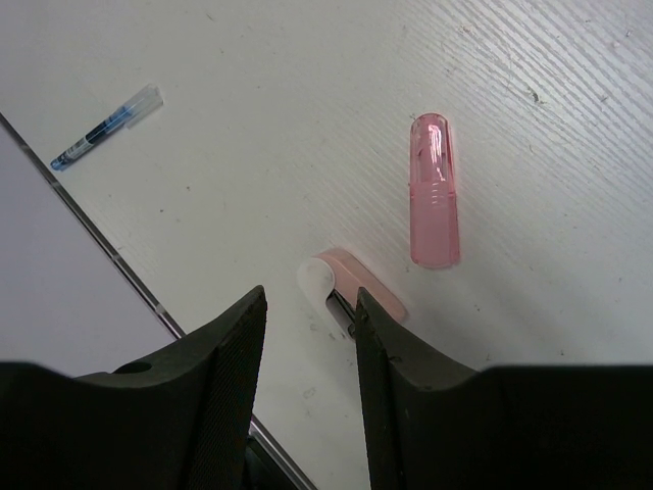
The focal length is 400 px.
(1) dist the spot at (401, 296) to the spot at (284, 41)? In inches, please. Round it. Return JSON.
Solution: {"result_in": 7}
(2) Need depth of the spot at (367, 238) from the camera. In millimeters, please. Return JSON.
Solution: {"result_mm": 254}
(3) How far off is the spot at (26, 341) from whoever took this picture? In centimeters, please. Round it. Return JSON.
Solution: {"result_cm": 44}
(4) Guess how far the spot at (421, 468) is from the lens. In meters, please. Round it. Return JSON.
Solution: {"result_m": 0.06}
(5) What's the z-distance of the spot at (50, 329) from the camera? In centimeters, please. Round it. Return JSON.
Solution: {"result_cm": 42}
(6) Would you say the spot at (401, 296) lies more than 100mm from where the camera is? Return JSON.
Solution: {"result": true}
